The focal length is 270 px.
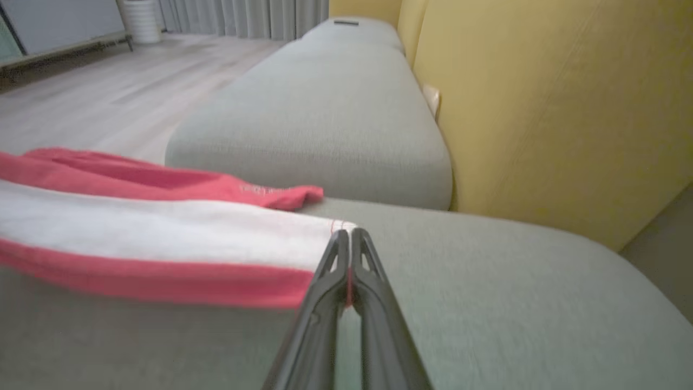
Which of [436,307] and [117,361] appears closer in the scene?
[117,361]

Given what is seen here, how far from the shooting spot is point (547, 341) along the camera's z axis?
19.5 cm

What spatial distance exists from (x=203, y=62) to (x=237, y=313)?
2.61 meters

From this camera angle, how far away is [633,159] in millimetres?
349

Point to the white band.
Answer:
(163, 233)

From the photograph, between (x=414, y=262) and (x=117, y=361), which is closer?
(x=117, y=361)

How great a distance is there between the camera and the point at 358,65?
0.84m

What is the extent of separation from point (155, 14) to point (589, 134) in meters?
3.62

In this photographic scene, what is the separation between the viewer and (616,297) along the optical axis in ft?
0.79

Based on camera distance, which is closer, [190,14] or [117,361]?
[117,361]

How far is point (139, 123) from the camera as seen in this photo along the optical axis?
48.54 inches

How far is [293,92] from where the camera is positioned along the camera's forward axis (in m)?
0.59

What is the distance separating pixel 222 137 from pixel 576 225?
0.63m

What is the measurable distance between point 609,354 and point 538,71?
332 mm

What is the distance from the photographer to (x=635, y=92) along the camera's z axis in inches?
11.73

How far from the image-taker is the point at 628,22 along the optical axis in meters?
0.26

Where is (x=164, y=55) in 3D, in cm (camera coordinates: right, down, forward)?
(-159.2, -140.4, 225.3)

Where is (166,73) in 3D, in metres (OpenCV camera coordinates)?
(-1.292, -1.025, 1.859)
